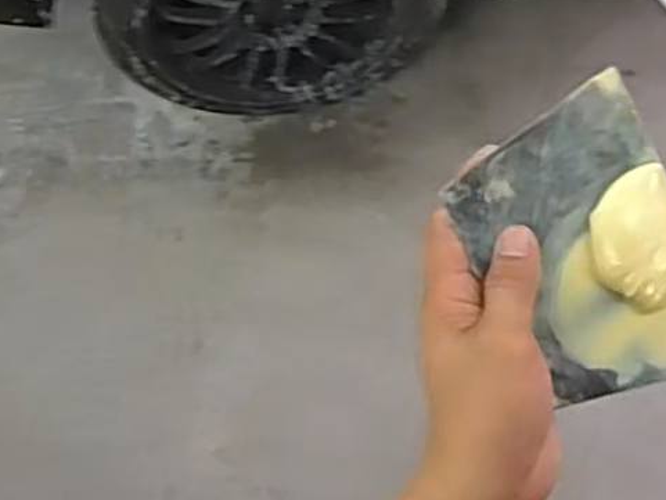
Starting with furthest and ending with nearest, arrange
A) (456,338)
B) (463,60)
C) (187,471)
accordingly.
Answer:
(463,60) > (187,471) > (456,338)

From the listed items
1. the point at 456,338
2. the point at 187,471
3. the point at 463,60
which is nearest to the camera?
the point at 456,338

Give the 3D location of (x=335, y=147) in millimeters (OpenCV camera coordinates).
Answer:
(5, -207, 1819)

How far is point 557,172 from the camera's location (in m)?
0.425

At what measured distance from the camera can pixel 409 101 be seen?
1.832m

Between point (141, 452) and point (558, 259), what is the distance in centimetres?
132.9

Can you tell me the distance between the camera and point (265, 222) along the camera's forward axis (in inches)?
66.88

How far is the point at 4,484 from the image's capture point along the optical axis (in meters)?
1.627

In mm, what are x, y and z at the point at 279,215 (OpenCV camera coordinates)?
(-103, -66, 1713)

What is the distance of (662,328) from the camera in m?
0.430

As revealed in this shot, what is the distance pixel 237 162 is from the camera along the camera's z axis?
179.9 cm

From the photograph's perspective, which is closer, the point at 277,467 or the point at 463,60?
the point at 277,467

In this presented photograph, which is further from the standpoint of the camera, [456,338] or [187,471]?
[187,471]

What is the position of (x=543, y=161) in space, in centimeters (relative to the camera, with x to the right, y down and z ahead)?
(9.8, -4.1, 42.5)

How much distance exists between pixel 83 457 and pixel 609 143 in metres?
1.410

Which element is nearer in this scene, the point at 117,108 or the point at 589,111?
the point at 589,111

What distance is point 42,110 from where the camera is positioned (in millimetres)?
1807

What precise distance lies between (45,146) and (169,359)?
511mm

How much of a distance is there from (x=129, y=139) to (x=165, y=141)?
0.241 ft

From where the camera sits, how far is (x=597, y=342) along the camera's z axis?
43.1 cm

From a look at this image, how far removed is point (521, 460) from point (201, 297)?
132.6cm

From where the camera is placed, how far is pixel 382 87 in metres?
1.830

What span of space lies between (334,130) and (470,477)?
1.472 metres
